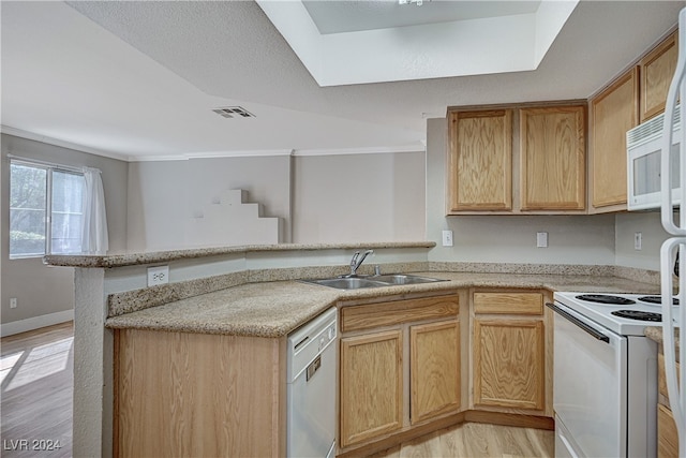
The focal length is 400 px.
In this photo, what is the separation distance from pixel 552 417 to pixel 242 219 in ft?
14.6

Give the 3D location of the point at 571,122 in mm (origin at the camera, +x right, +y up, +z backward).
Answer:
(1535, 712, -2678)

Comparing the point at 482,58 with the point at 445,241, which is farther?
the point at 445,241

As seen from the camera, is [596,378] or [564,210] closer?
[596,378]

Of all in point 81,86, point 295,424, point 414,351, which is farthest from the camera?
point 81,86

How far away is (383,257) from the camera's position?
9.55 ft

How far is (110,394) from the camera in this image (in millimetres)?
1395

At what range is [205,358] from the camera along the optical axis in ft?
4.42

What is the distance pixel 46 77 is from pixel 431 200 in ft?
10.2

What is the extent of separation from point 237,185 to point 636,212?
487 centimetres

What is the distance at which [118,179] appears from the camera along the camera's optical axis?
6.26m

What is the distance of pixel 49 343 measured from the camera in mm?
4168

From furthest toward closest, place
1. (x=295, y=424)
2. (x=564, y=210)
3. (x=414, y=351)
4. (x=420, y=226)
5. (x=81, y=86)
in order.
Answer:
(x=420, y=226) → (x=81, y=86) → (x=564, y=210) → (x=414, y=351) → (x=295, y=424)

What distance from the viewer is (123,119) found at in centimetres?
421

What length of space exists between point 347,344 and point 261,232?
3897 mm

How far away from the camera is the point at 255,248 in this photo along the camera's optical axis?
2326 mm

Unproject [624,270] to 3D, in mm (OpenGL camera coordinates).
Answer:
(1898, -282, -2693)

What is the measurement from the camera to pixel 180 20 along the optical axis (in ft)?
5.90

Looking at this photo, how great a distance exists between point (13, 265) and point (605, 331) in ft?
18.8

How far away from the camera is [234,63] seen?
223 cm

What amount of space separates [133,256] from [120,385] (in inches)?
17.8

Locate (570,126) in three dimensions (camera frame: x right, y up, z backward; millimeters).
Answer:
(1527, 690, -2678)

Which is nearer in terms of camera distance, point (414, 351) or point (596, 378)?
point (596, 378)
